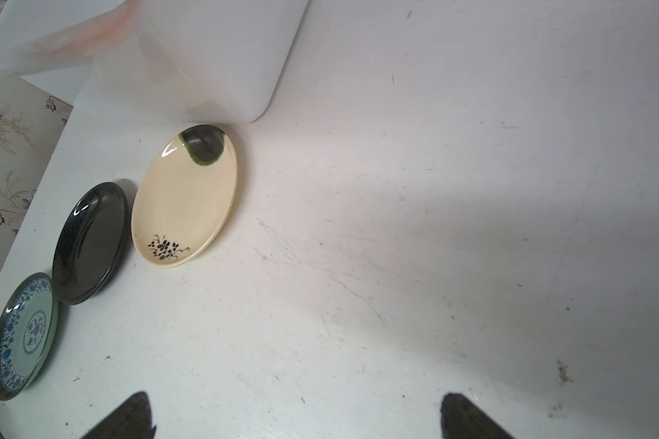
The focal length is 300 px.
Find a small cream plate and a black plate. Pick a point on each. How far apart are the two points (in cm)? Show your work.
Small cream plate: pixel (185, 194), depth: about 33.4 cm
Black plate: pixel (96, 229), depth: about 39.7 cm
Gap in the image plane: about 14.6 cm
Depth gap = 39.7 - 33.4 = 6.3 cm
Straight-line distance = sqrt(gap in the image plane^2 + depth gap^2) = sqrt(14.6^2 + 6.3^2) = 15.9 cm
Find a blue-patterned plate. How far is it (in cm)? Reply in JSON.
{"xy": [25, 331], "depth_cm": 41.9}
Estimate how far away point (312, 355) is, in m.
0.216
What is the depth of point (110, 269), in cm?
33.9
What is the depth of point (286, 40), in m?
0.301
